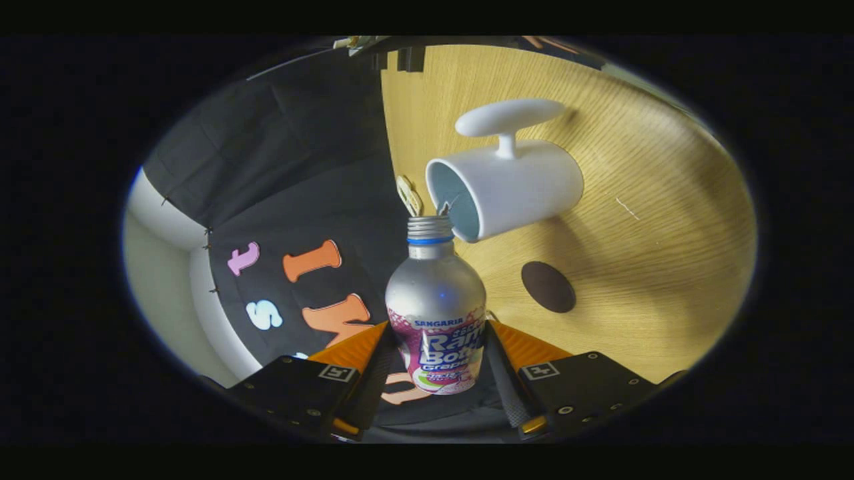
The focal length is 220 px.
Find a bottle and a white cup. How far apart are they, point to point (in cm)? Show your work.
Bottle: pixel (434, 291), depth ≈ 10.5 cm
White cup: pixel (508, 184), depth ≈ 10.5 cm
Gap across the image ≈ 7.4 cm
Depth gap = 10.5 - 10.5 = 0.0 cm
Total distance = sqrt(gap across the image^2 + depth gap^2) = sqrt(7.4^2 + 0.0^2) = 7.4 cm
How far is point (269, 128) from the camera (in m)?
0.43
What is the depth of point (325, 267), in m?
0.77
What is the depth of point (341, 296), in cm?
75.6
